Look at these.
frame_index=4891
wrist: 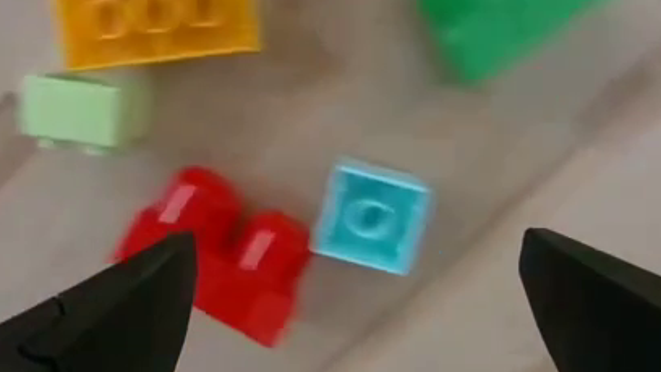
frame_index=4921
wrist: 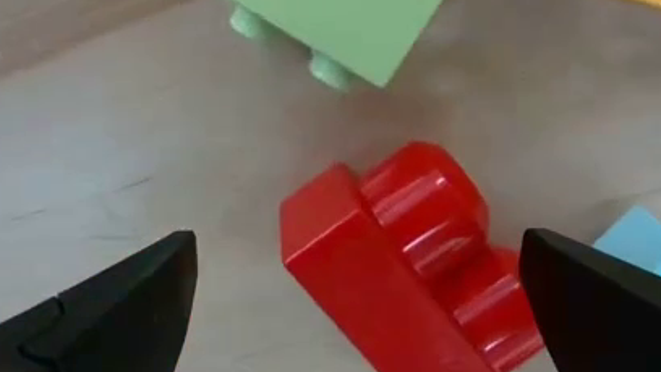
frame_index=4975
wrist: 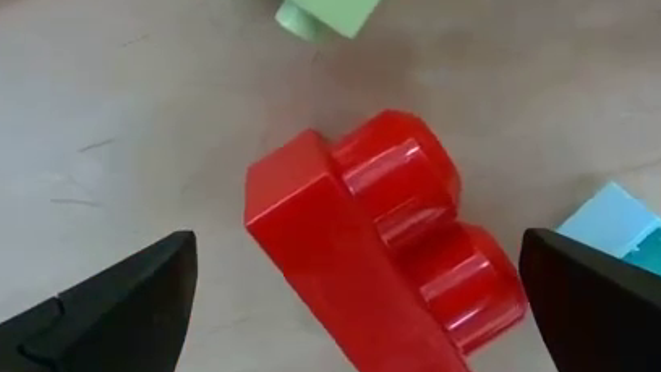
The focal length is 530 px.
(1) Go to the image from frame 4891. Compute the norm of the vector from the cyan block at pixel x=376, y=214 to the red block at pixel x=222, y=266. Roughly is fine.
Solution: They're about 2 inches apart.
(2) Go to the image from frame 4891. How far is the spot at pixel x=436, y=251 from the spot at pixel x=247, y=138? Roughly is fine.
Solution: I'd say 3 inches.
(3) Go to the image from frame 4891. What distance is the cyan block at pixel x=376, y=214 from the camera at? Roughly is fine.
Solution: Estimated at 7 inches.
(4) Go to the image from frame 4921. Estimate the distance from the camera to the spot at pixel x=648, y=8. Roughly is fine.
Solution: 4 inches, roughly.
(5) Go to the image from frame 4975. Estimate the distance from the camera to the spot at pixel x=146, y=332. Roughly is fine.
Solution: It's roughly 3 inches from the lens.
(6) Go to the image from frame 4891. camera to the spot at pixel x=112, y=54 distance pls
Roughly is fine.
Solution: Somewhere near 7 inches.
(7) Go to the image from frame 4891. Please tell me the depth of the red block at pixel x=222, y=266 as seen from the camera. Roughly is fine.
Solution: The red block at pixel x=222, y=266 sits about 7 inches away.
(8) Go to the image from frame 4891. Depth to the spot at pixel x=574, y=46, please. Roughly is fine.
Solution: 7 inches from the camera.
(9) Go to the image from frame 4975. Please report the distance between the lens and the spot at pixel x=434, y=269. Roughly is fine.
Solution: Maybe 4 inches.
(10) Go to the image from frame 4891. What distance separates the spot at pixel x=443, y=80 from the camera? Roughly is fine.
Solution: Roughly 7 inches.
